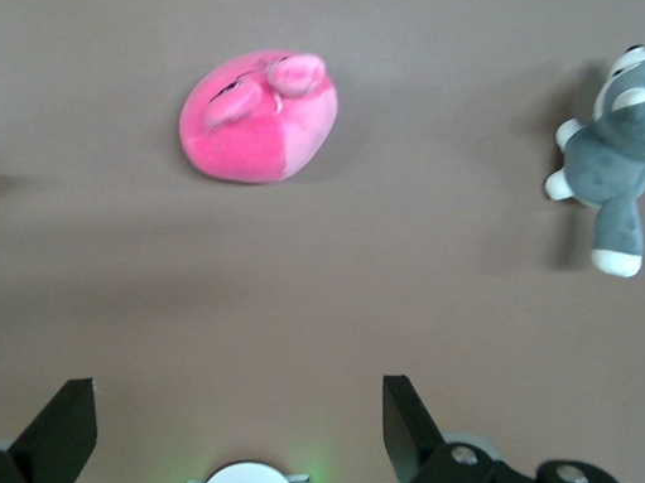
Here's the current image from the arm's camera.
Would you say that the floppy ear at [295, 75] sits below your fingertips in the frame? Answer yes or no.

no

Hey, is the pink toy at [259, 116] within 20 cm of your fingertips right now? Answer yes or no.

no

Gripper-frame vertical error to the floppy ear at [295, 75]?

up by 14.9 cm

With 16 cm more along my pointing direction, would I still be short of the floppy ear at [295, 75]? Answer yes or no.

yes

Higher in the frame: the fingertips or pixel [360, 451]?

the fingertips

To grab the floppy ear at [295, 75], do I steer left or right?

right

